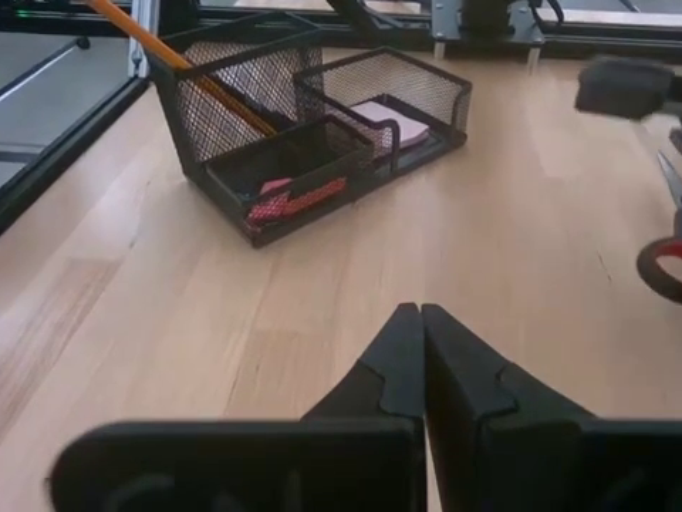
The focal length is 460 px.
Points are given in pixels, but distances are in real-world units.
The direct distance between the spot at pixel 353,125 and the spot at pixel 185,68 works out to 12 centimetres.
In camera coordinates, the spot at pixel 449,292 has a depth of 27 centimetres.
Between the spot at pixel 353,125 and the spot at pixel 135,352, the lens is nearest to the spot at pixel 135,352.
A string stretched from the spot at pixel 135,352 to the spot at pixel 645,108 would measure 27 centimetres.
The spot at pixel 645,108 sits 18 centimetres from the camera.
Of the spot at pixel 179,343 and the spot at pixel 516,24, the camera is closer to the spot at pixel 179,343.
